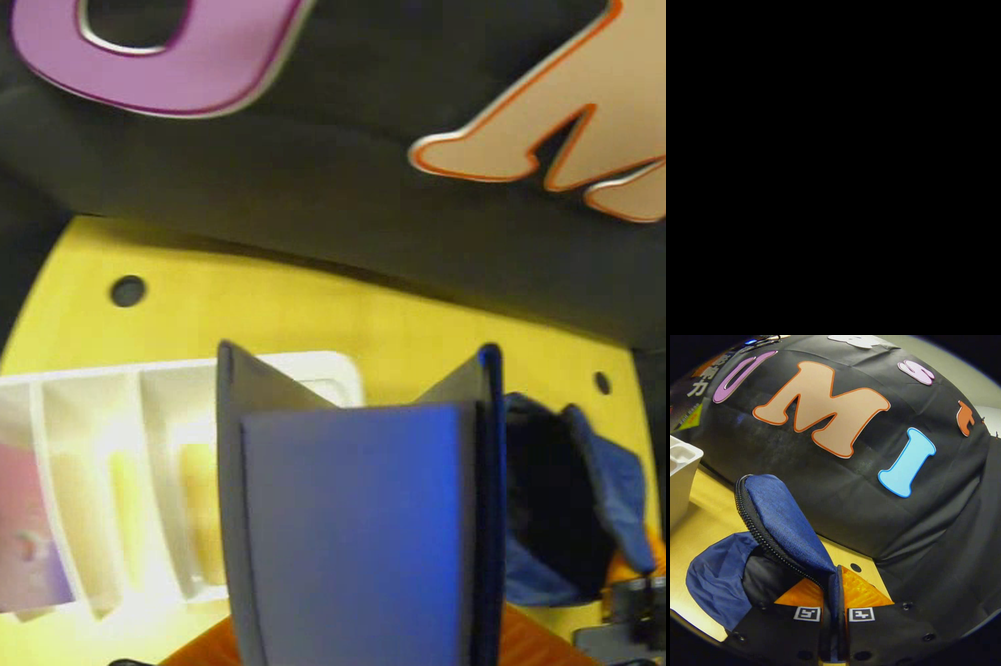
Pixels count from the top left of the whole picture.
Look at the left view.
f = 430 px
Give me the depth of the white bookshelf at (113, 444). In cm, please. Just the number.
42.3

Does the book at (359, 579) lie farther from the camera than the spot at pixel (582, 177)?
Nope.

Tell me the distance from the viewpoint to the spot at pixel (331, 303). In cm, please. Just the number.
60.4

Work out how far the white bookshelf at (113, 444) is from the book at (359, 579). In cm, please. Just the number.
45.6

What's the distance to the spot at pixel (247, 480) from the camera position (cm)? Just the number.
6.6

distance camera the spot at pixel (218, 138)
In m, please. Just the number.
0.323

